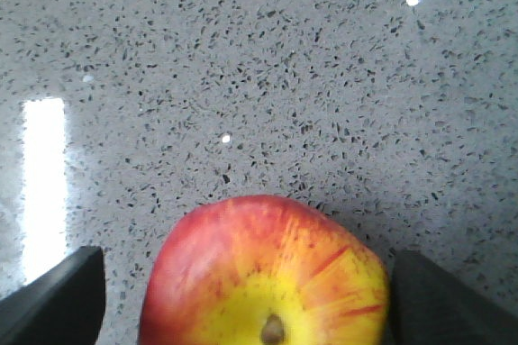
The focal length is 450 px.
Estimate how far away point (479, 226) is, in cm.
17.6
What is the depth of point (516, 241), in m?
0.17
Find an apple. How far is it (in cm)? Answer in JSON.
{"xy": [265, 305], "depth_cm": 11.7}
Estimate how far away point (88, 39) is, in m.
0.20
